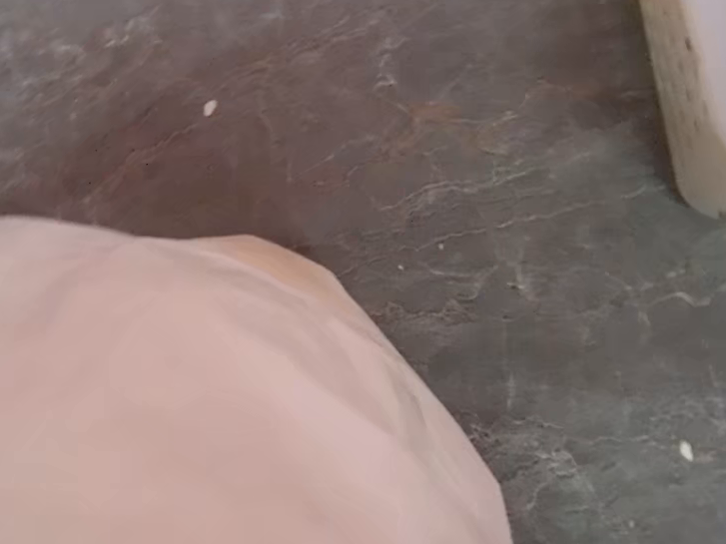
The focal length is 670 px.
the surface at (643, 425) camera distance = 27.6 cm
sensor-to-surface at (571, 479) distance = 27.0 cm
the surface at (303, 84) camera range = 31.4 cm
the surface at (599, 396) range from camera = 27.9 cm
viewer distance to the surface at (508, 423) = 27.5 cm
sensor-to-surface at (676, 187) distance = 30.3 cm
